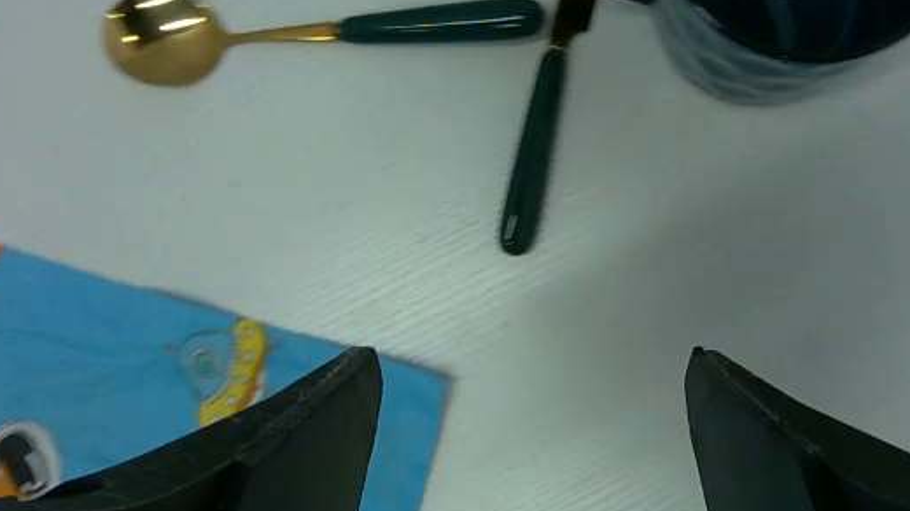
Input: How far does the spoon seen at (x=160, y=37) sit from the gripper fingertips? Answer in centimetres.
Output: 25.9
